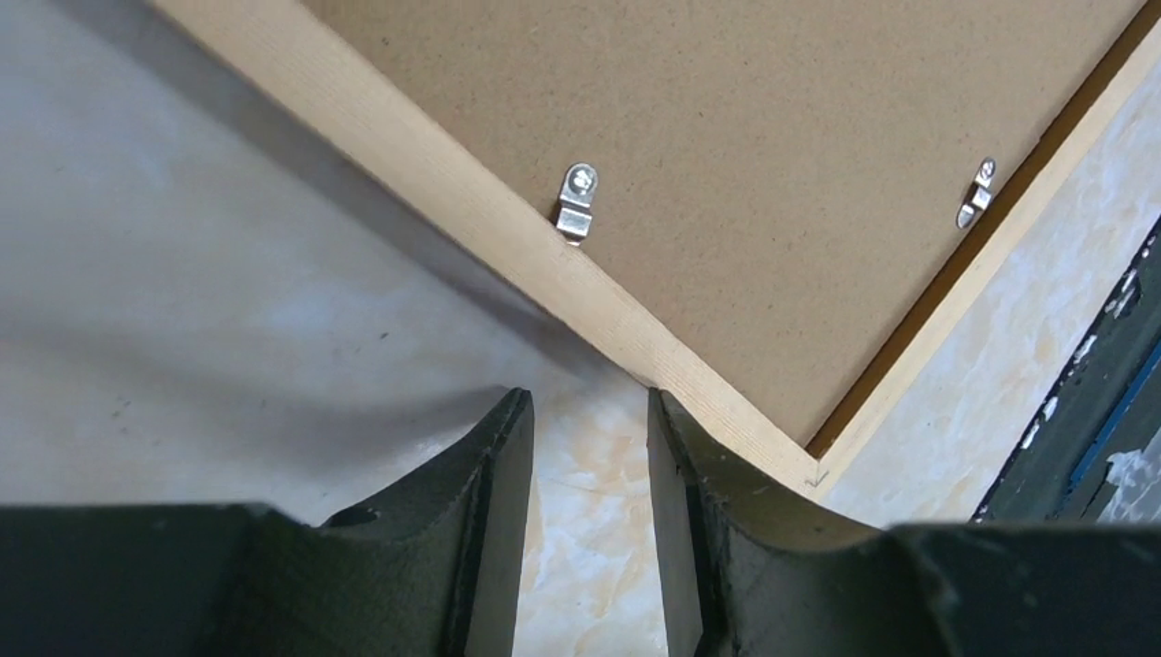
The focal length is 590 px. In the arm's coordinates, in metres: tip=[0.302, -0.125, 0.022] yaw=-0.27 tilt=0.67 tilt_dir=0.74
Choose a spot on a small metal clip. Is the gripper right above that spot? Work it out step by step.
Small metal clip: pixel (578, 188)
Spot straight below the gripper: (573, 387)
Error right in the image ≈ 0.000 m
Error up in the image ≈ 0.053 m
Image right, in the arm's axes = (cos(yaw), sin(yaw)) = (cos(-0.27), sin(-0.27)) = (0.964, -0.267)
Image up, in the arm's axes = (-sin(yaw), cos(yaw)) = (0.267, 0.964)
Move = error right * image right + error up * image up = 0.000 * (0.964, -0.267) + 0.053 * (0.267, 0.964) = (0.014, 0.051) m
Goal = tip + move = (0.302, -0.125) + (0.014, 0.051) = (0.316, -0.074) m
Length of the move = sqrt(0.014^2 + 0.051^2) = 0.053 m
Lined up (within 0.02 m)? 0.053 >= 0.02, so no
